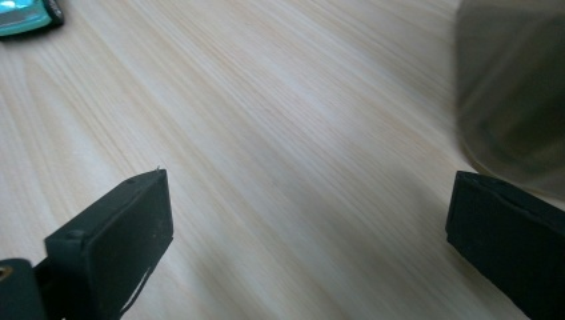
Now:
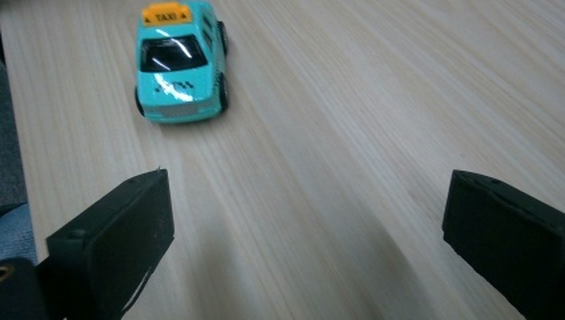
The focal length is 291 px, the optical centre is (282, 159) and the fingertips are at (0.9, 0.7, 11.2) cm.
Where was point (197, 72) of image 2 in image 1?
out of view
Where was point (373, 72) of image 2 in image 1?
out of view
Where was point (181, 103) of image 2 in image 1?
[8, 10]
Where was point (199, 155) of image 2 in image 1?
[39, 59]
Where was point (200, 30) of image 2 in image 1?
out of view
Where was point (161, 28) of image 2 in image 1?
out of view
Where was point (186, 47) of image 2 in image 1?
out of view
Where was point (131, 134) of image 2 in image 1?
out of view
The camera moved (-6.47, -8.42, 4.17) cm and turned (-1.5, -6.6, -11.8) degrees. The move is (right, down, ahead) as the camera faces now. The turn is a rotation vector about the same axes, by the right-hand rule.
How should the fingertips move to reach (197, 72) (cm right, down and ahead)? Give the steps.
Same point in image 1: out of view, so can't triangulate
Estimated depth ≈ 12.4 cm
Right of the camera = (x - centre x) * depth / focal length = (197 - 282) * 12.4 / 291 = -3.6 cm
Down from the camera = (y - centre y) * depth / focal length = (72 - 159) * 12.4 / 291 = -3.7 cm
From the fingertips = (right, down, depth) - fingertips = (-3.6, -3.7, 12.4) - (0.9, 0.7, 11.2) = (-4.5, -4.4, 1.2) cm
Between the fingers? no
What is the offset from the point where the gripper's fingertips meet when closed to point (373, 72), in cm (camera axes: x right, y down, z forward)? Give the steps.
Same point in image 1: out of view, so can't triangulate
Estimated depth ≈ 15.3 cm
Right of the camera = (x - centre x) * depth / focal length = (373 - 282) * 15.3 / 291 = 4.8 cm
Down from the camera = (y - centre y) * depth / focal length = (72 - 159) * 15.3 / 291 = -4.6 cm
From the fingertips = (right, down, depth) - fingertips = (4.8, -4.6, 15.3) - (0.9, 0.7, 11.2) = (3.9, -5.3, 4.1) cm
Between the fingers? no
